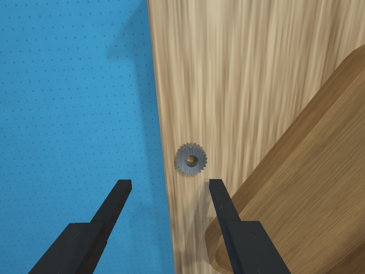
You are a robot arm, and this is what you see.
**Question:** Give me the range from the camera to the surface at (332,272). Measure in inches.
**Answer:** 8.8 in.

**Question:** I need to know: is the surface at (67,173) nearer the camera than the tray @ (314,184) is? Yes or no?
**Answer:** No.

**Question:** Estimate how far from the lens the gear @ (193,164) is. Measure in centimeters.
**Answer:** 16.4 cm.

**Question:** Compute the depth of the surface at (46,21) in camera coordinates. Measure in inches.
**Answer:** 26.5 in.

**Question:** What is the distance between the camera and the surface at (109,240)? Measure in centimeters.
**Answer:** 103.3 cm.

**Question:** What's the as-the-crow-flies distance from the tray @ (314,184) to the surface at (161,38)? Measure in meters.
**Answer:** 0.234 m.

